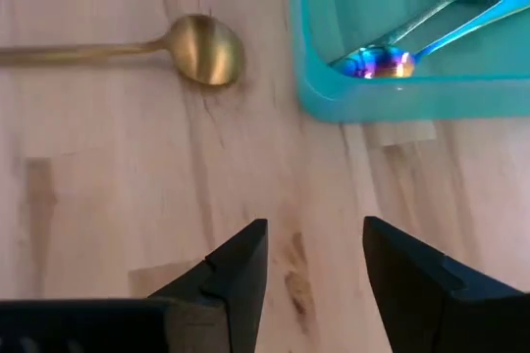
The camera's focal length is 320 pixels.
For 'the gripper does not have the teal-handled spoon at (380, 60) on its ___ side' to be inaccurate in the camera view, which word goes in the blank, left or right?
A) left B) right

B

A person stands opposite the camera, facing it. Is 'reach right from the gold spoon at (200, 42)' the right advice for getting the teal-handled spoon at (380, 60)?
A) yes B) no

B

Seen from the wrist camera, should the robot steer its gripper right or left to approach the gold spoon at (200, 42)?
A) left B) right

A

